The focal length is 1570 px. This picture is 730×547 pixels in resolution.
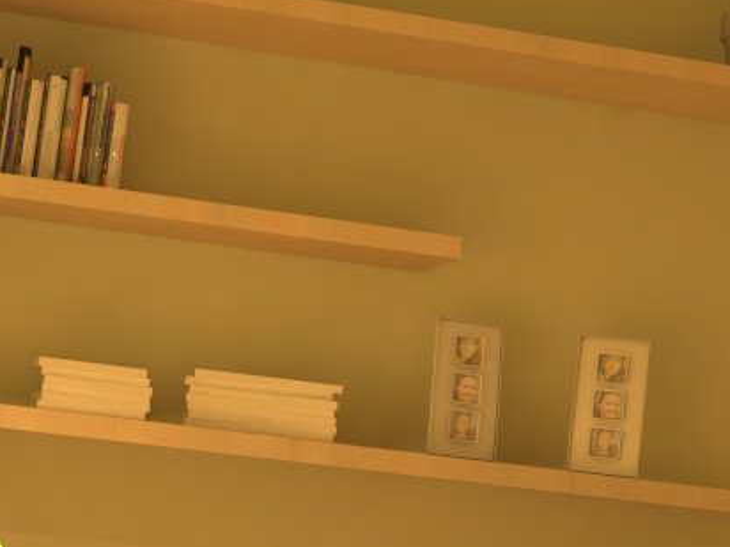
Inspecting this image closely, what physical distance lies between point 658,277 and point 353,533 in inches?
32.6

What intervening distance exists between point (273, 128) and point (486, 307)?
563 millimetres

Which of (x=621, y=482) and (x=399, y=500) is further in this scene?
(x=399, y=500)

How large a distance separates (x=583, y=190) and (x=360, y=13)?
67cm

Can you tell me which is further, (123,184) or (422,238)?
(123,184)

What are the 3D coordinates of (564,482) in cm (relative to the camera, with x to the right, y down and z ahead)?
(36, 38, 290)

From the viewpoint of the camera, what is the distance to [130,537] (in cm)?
301

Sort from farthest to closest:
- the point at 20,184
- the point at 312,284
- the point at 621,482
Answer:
the point at 312,284, the point at 621,482, the point at 20,184

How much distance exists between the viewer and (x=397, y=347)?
3.16 meters

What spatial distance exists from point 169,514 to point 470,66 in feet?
3.45

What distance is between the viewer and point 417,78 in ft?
10.5

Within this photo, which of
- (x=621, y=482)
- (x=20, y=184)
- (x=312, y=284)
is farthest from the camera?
(x=312, y=284)

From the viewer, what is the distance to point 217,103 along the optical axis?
312 cm

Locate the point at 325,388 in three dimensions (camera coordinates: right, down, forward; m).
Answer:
(-0.07, 0.21, 2.86)

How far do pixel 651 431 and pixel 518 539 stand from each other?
1.17ft

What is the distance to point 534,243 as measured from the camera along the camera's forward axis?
128 inches

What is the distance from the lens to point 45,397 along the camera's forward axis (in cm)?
272

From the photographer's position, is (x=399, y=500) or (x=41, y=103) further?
(x=399, y=500)

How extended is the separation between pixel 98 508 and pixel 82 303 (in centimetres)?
40

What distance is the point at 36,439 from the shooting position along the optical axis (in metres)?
2.99

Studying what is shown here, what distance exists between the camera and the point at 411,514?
10.3ft

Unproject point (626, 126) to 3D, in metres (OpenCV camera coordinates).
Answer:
(0.54, -0.31, 3.30)

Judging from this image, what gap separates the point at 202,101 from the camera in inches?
123
